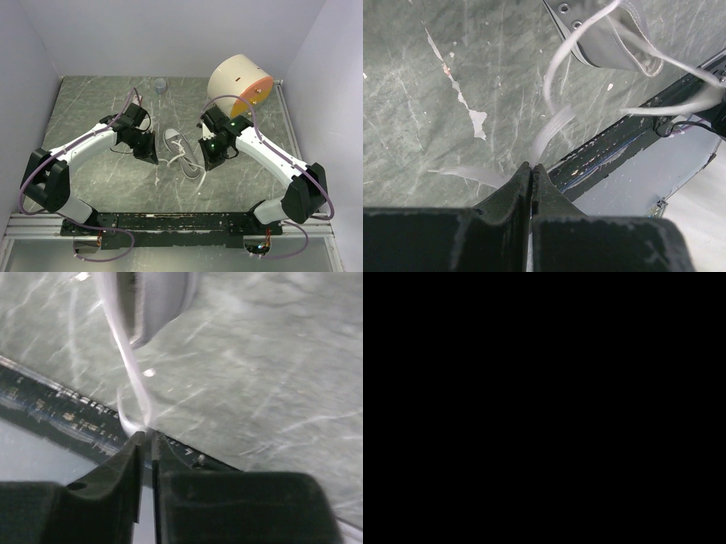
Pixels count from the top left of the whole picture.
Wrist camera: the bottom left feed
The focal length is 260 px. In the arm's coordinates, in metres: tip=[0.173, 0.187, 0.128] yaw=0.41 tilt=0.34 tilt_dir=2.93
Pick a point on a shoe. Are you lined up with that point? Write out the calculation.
Shoe: at (157, 292)
Going straight down, the gripper lands at: (189, 346)
Gap right in the picture ~ -0.012 m
Gap up in the picture ~ 0.062 m
Picture right, in the arm's axes = (cos(yaw), sin(yaw)) = (cos(0.41), sin(0.41)) = (0.917, 0.399)
Picture up, in the arm's axes = (-sin(yaw), cos(yaw)) = (-0.399, 0.917)
Move = gap right * picture right + gap up * picture up = -0.012 * (0.917, 0.399) + 0.062 * (-0.399, 0.917) = (-0.036, 0.052) m
Target = tip + move = (0.173, 0.187) + (-0.036, 0.052) = (0.137, 0.239) m
Length of the move = sqrt((-0.036)**2 + 0.052**2) = 0.063 m
Lined up (within 0.02 m)? 0.063 >= 0.02, so no
